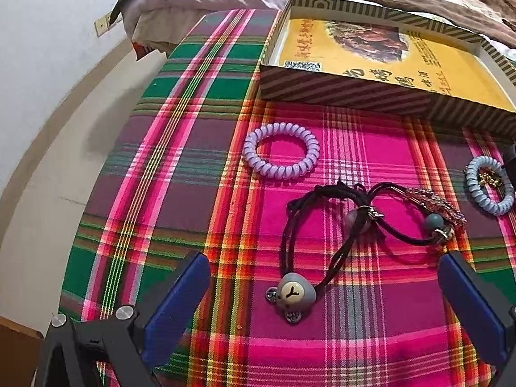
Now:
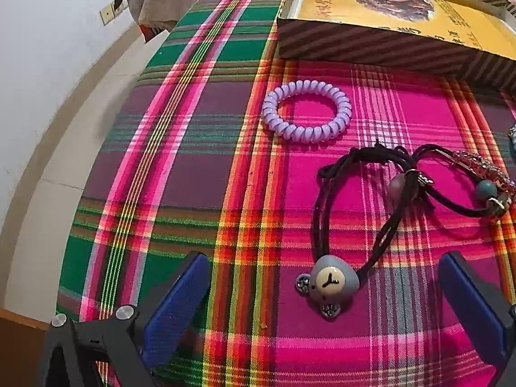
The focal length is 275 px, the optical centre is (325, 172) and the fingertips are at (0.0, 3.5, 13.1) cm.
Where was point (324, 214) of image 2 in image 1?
[291, 240]
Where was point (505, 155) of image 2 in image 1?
[458, 190]
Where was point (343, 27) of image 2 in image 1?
[318, 75]
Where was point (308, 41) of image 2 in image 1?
[286, 85]
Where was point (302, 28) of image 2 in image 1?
[281, 74]
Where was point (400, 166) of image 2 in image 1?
[355, 202]
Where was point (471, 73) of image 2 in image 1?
[434, 114]
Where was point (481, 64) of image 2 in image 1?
[443, 107]
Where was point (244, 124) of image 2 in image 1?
[227, 160]
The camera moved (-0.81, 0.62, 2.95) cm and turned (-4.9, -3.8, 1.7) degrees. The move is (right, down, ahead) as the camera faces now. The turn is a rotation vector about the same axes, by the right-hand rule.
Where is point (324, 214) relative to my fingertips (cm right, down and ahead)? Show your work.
Same point in image 1: (291, 240)
Lens distortion: too large to triangulate
Estimated depth ≈ 12.6 cm
Right of the camera = (x - centre x) · depth / focal length = (324 - 325) · 12.6 / 275 = 0.0 cm
Down from the camera = (y - centre y) · depth / focal length = (214 - 172) · 12.6 / 275 = 1.9 cm
From the fingertips = (right, down, depth) - fingertips = (0.0, 1.9, 12.6) - (0.0, 3.5, 13.1) = (0.0, -1.6, -0.5) cm
Between the fingers? maybe
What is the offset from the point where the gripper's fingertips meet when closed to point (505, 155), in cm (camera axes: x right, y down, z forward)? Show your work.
Same point in image 1: (458, 190)
Lens distortion: too large to triangulate
Estimated depth ≈ 16.2 cm
Right of the camera ≈ 12.6 cm
Down from the camera ≈ -1.2 cm
From the fingertips = (right, down, depth) - fingertips = (12.6, -1.2, 16.2) - (0.0, 3.5, 13.1) = (12.6, -4.7, 3.1) cm
Between the fingers? no
